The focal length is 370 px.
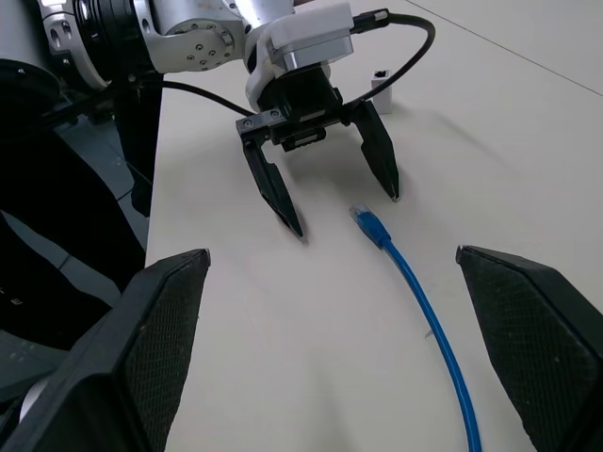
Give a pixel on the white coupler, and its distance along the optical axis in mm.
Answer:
[382,76], 322 mm

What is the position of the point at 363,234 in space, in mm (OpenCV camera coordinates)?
(44, 4, 251)

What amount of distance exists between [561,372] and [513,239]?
18.5cm

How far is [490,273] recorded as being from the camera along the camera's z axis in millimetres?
88

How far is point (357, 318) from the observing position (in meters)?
0.209

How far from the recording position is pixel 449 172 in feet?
0.903

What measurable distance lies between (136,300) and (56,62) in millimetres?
248

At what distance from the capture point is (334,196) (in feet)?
0.925

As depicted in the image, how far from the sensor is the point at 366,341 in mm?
199

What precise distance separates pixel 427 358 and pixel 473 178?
0.468 ft

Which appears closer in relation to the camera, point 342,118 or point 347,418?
point 347,418

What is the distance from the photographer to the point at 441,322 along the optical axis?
19.8cm

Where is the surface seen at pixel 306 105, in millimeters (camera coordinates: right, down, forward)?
(6, -80, 245)

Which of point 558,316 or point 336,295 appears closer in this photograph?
point 558,316

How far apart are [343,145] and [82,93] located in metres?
0.206

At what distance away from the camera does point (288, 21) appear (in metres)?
0.190

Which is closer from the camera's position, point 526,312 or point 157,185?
point 526,312

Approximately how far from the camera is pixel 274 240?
262 mm
